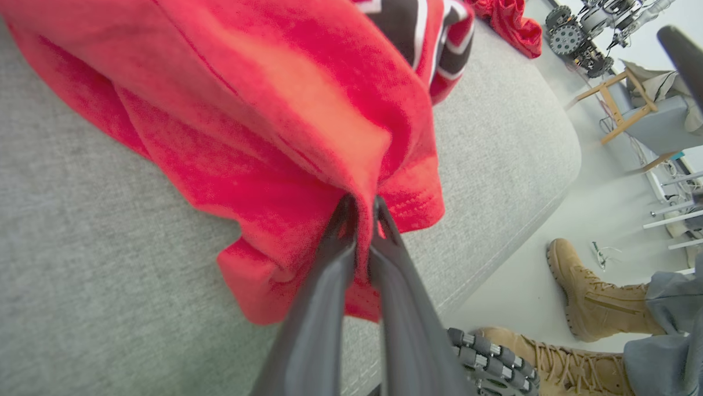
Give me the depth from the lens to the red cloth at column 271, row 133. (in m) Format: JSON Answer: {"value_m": 0.085}
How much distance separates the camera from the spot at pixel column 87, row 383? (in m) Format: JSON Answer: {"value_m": 0.079}
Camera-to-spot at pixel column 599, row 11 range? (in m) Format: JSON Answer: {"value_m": 1.944}
